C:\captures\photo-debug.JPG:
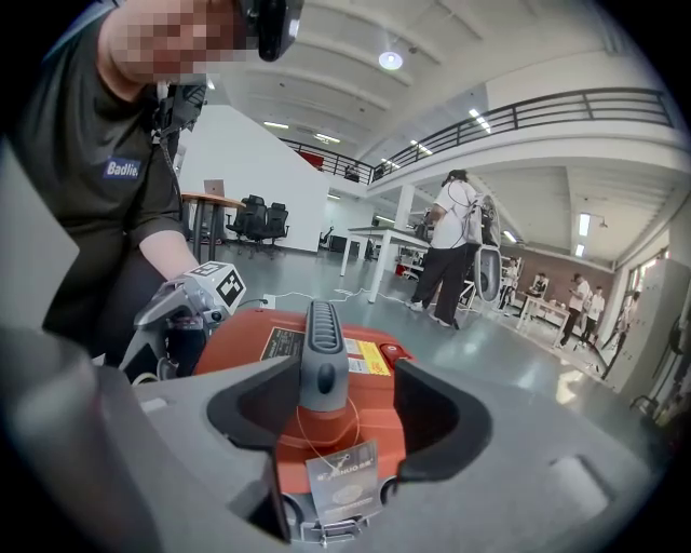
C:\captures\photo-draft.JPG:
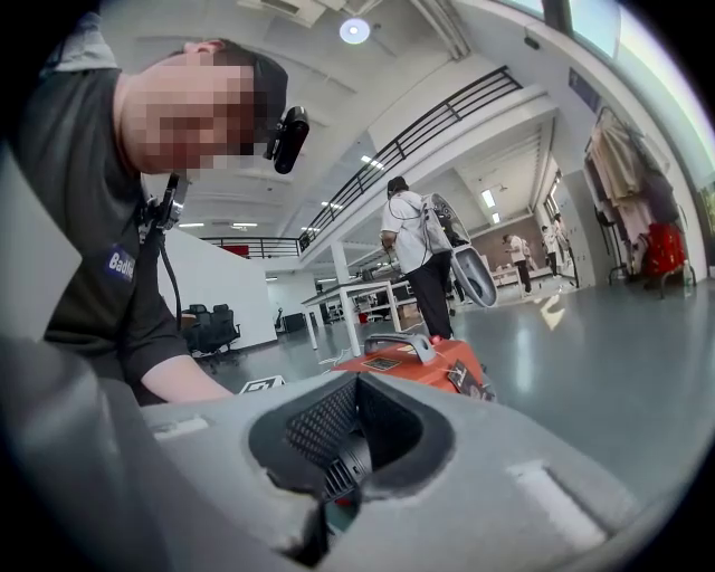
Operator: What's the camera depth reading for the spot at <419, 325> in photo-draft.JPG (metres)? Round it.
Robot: 2.4
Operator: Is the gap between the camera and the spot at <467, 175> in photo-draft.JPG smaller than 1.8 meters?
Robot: no
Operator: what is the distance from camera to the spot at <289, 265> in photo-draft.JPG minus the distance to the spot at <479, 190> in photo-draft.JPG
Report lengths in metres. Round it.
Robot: 2.6
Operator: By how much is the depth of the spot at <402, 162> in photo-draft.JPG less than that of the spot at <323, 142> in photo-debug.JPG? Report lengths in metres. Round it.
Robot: 4.2
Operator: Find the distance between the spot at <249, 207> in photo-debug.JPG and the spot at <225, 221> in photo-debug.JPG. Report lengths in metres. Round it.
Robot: 1.2
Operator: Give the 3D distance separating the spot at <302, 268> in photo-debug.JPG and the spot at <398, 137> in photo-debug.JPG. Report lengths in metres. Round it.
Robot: 6.8
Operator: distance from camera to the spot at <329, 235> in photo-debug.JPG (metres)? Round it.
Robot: 6.8
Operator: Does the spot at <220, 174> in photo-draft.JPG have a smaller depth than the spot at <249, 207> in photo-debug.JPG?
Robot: no
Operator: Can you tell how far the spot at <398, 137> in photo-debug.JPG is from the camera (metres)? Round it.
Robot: 5.2
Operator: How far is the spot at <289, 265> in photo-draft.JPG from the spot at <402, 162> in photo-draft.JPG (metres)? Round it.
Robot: 4.9
